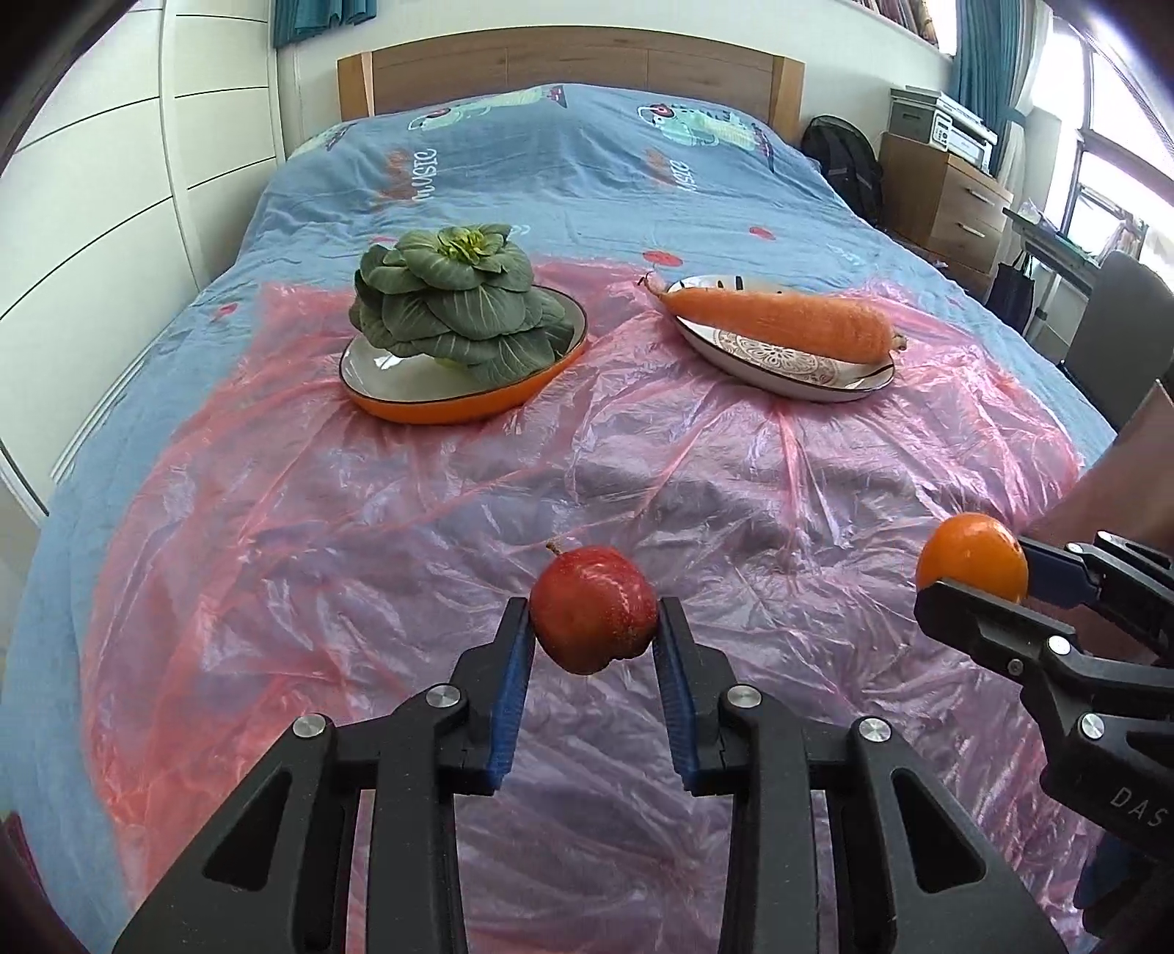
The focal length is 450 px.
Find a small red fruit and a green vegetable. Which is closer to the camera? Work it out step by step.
Small red fruit: at (593, 607), depth ≈ 10.2 cm
Green vegetable: at (454, 293), depth ≈ 23.1 cm
Depths: 10.2 < 23.1
Closer to the camera: small red fruit
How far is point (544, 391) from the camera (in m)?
0.24
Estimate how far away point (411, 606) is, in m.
0.17
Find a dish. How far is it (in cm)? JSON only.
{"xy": [789, 372], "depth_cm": 27.0}
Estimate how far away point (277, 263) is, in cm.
48.4
